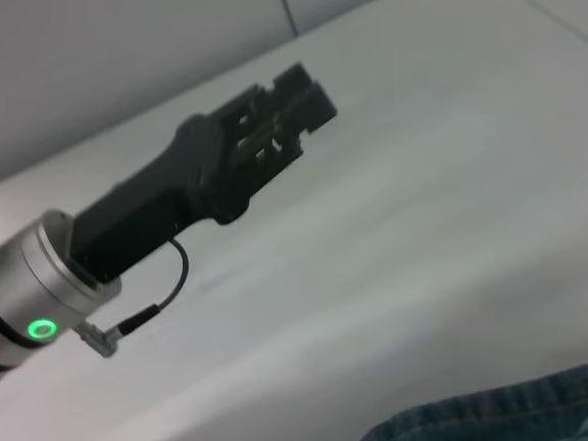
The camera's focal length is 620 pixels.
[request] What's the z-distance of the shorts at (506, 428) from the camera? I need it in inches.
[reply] About 13.1 inches.
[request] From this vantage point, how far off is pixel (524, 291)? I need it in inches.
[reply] Close to 15.3 inches.
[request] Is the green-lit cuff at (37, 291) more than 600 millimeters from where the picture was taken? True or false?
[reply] false
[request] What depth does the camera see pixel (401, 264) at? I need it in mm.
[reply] The camera is 432 millimeters from pixel (401, 264).
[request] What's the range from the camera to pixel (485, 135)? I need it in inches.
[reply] About 19.2 inches from the camera.
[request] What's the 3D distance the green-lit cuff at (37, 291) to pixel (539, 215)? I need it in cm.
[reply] It's about 31.9 centimeters.
